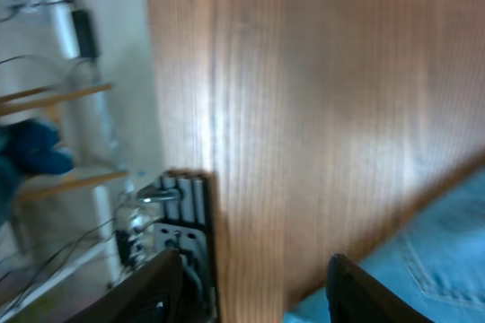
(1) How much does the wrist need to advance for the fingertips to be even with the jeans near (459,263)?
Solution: 0.102 meters
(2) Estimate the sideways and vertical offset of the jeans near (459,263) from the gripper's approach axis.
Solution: 0.163 meters right, 0.102 meters down
